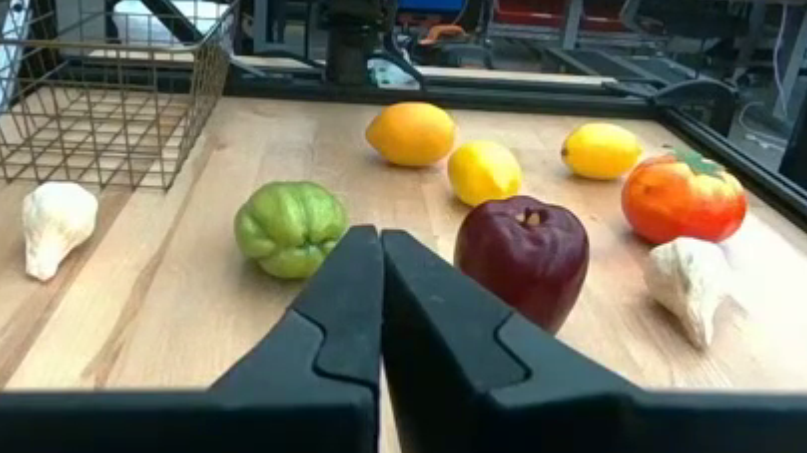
Is the green pepper at pixel column 292, row 220 less than 200 millimetres from where the fingers end? No
Tool tip moves 100 millimetres along its heading. Still short of the tomato-like orange fruit at pixel column 684, row 196 afterwards? Yes
The dark red apple at pixel column 524, row 238: nearer than 400 millimetres to the end effector's fingertips? Yes
How far left or right of the fingertips is the tomato-like orange fruit at pixel column 684, row 196? Approximately 242 millimetres to the right.
